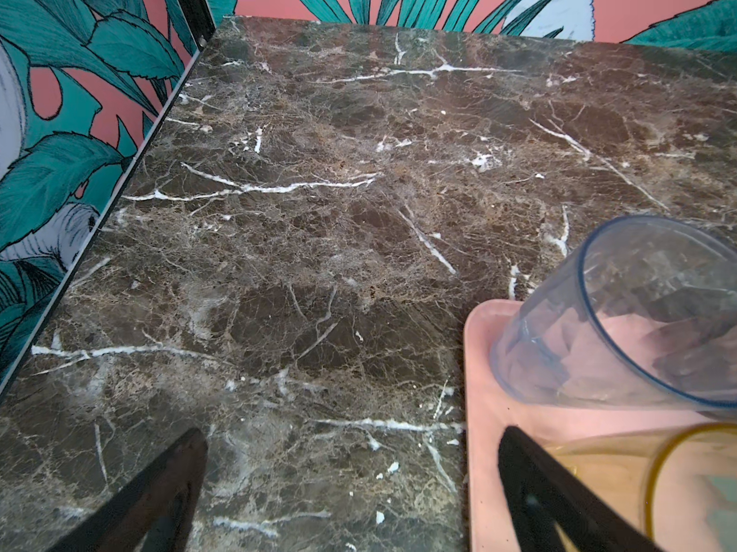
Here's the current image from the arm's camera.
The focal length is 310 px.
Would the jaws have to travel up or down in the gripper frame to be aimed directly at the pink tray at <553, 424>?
Down
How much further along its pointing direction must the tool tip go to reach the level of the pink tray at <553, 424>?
Approx. 10.0 centimeters
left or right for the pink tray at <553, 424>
Right
